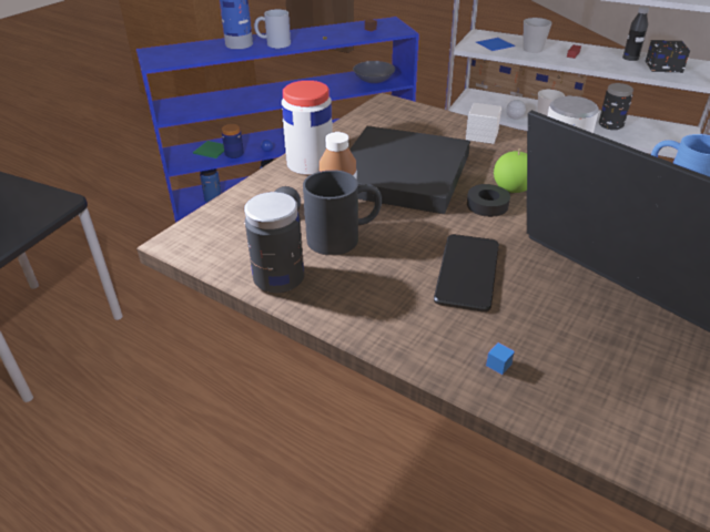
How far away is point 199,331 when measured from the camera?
6.698ft

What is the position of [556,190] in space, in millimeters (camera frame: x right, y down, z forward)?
(252, -95, 789)

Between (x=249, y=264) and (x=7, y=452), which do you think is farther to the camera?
(x=7, y=452)

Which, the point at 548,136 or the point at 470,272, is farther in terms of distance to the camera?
the point at 470,272

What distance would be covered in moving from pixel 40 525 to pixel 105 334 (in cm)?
65.8

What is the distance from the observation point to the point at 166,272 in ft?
2.88

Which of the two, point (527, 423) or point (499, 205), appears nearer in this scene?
point (527, 423)

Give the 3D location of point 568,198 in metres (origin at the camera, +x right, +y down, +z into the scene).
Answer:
(0.265, -0.083, 0.783)

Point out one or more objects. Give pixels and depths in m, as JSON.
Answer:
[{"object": "block", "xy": [499, 358], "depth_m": 0.689}, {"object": "jar", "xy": [274, 242], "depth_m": 0.752}]

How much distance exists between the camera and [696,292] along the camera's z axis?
0.72m

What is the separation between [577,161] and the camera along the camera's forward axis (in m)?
0.73

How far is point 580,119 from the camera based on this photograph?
0.96 metres

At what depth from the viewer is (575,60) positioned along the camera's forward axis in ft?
6.66

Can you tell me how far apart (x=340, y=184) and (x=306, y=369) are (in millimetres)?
1124

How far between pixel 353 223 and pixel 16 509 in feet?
4.19

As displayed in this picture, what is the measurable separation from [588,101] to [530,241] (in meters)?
0.28

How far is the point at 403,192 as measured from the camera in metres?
0.95

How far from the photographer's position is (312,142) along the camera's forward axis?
99.8 centimetres
